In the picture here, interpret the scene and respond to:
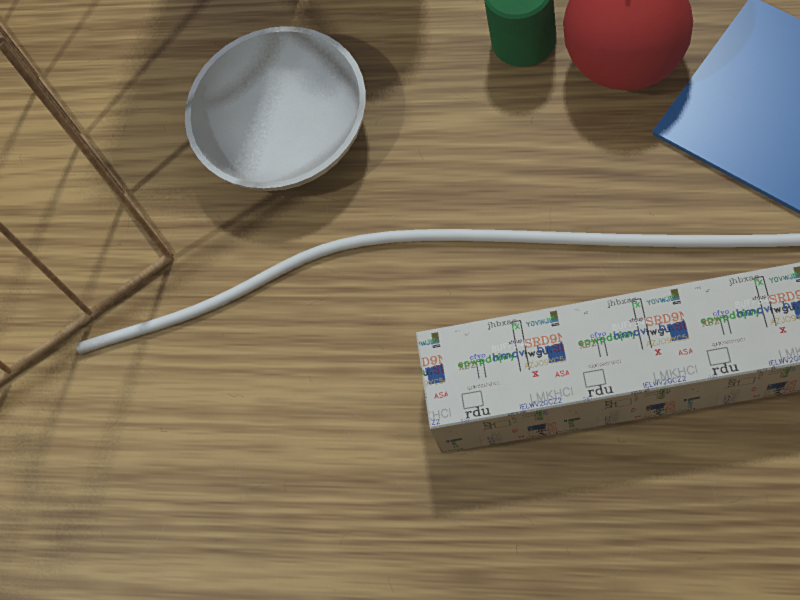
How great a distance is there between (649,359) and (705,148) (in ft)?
0.423

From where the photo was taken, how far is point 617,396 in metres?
0.543

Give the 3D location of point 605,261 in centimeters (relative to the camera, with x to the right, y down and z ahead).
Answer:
(9.7, -1.8, 60.9)

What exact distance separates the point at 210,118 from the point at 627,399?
260 millimetres

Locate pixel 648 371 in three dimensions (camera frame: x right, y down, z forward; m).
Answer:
(0.105, 0.030, 0.544)

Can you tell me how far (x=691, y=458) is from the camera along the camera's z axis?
0.568m

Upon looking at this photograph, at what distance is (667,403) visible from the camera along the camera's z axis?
0.562 metres

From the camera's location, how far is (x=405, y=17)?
67.9 centimetres

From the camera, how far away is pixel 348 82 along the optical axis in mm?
651

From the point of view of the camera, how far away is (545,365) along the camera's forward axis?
55.2 cm

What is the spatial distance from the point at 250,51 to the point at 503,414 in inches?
9.57

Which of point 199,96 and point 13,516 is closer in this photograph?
point 13,516

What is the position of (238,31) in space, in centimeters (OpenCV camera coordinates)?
(-8.7, -14.4, 69.2)

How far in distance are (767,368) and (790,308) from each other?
2.9 centimetres

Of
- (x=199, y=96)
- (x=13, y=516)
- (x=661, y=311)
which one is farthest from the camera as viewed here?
(x=199, y=96)

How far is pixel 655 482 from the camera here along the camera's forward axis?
567 millimetres

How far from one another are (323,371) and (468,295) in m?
0.078

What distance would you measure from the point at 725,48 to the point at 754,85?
0.025 meters

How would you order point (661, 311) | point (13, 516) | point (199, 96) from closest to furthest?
point (661, 311)
point (13, 516)
point (199, 96)

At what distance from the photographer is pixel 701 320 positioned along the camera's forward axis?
1.801 ft

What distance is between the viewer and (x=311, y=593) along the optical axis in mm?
572

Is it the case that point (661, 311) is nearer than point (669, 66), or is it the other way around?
point (661, 311)
